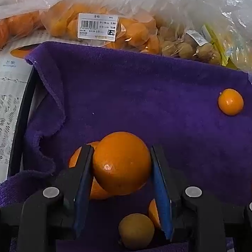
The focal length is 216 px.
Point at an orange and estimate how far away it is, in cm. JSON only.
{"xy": [120, 161], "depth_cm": 9.8}
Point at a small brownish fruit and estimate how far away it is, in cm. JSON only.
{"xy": [135, 231], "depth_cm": 11.9}
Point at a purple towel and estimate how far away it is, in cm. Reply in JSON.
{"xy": [146, 99], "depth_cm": 24.0}
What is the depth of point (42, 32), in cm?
29.8
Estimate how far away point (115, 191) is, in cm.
10.1
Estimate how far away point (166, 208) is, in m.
0.074
